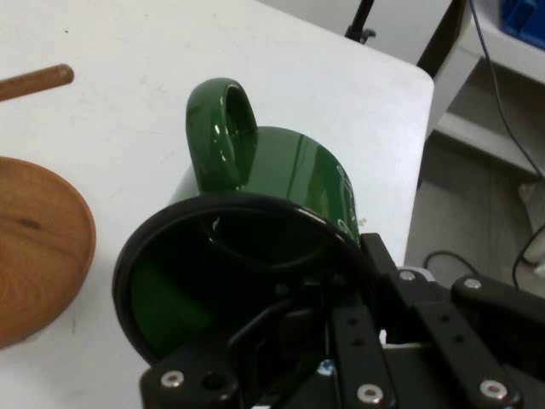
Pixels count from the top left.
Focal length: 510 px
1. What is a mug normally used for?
It is used for drinking hot or cold drinks.
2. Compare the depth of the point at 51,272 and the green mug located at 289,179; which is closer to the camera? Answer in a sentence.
The point at 51,272 and the green mug located at 289,179 differ in depth, and the closer of them is the green mug located at 289,179.
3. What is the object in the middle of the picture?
Mug
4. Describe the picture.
A robot gripper is at a green object with a black rim on a white table, with a round wooden item and a wooden stick at the left.
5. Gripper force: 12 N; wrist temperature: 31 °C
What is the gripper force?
The gripper force is 12 N.
